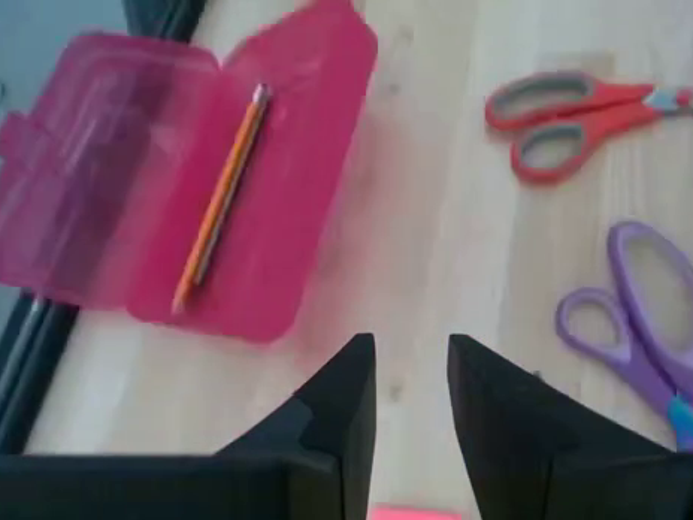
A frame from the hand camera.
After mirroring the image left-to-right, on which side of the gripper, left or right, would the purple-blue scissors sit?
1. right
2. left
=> 2
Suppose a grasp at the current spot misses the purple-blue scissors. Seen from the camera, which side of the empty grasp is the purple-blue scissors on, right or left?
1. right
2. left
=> 1
